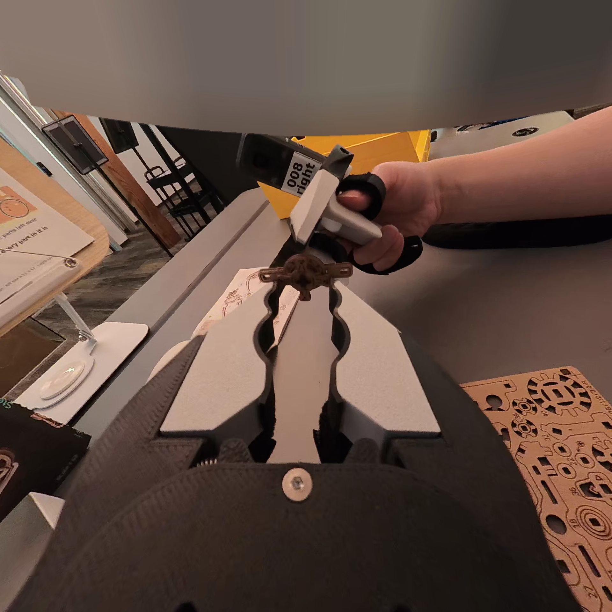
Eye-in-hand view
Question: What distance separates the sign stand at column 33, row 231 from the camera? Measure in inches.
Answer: Maybe 11.8 inches.

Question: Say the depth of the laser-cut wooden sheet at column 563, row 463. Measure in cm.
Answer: It's 14.6 centimetres away.

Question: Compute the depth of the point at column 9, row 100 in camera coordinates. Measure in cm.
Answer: Its depth is about 302.5 centimetres.

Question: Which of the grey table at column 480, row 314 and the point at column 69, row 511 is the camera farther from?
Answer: I'd go with the grey table at column 480, row 314.

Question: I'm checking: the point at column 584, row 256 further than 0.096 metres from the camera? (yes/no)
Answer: yes

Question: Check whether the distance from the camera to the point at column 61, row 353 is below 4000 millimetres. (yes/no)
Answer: yes

